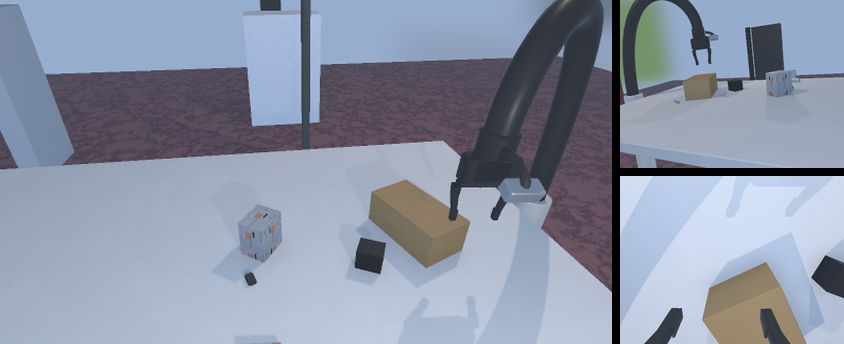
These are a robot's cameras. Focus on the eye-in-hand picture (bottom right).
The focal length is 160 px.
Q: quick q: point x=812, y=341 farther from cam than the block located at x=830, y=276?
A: yes
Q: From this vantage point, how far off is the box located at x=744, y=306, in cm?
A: 20.2
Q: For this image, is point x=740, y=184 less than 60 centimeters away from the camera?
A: yes
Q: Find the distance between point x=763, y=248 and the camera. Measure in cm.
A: 26.3
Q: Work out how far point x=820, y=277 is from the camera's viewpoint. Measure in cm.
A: 26.2
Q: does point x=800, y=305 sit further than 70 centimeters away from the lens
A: no
